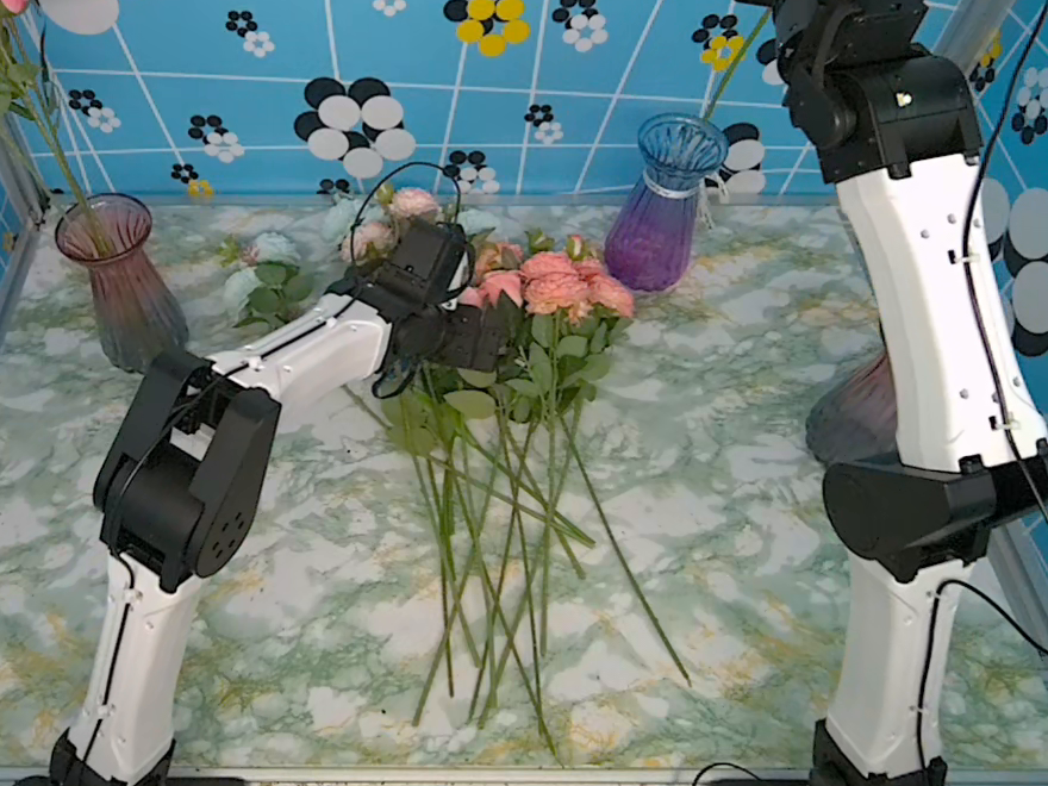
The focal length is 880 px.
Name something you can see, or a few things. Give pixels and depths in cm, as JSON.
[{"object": "pink grey ribbed glass vase", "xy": [143, 330], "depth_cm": 99.2}, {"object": "purple blue ribbed glass vase", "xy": [652, 232], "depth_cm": 119.1}]
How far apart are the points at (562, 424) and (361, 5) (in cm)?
53.9
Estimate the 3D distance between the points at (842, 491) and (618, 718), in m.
0.368
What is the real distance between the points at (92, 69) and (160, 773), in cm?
79.2
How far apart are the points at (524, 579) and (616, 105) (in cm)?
61.8
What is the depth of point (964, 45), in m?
1.036
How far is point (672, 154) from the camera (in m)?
1.035
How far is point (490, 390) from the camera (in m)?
0.974
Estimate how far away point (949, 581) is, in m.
0.572
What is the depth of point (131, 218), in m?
0.942
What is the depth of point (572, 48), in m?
1.083
